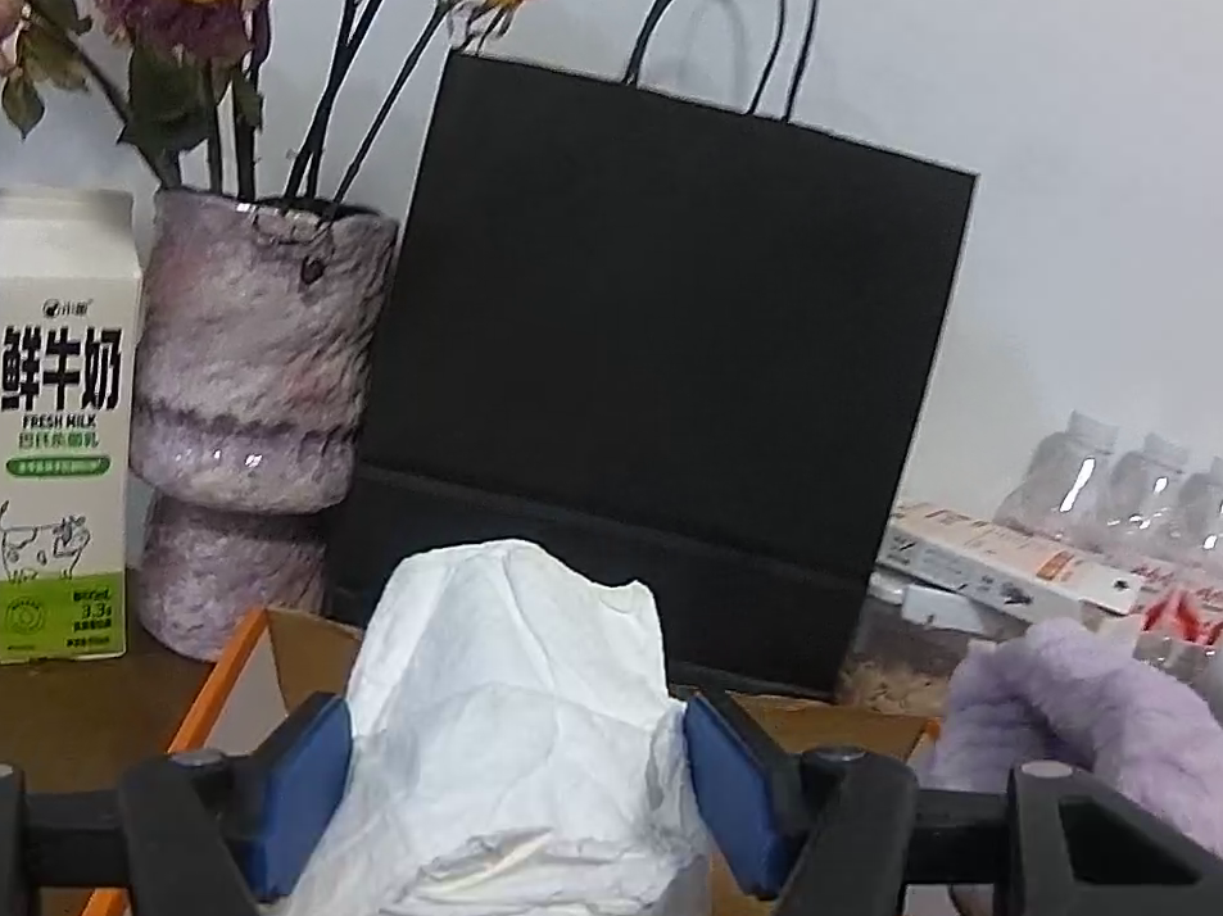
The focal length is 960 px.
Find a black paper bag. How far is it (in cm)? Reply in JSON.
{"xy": [656, 341], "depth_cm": 43.5}
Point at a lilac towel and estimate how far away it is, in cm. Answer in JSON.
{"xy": [1063, 695], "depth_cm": 17.2}
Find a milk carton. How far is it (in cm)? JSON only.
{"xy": [64, 267], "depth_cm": 40.3}
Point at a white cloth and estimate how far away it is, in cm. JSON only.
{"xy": [513, 829], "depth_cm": 12.3}
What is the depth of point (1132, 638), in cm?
41.0
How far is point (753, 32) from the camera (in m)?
0.495
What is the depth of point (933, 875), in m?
0.094
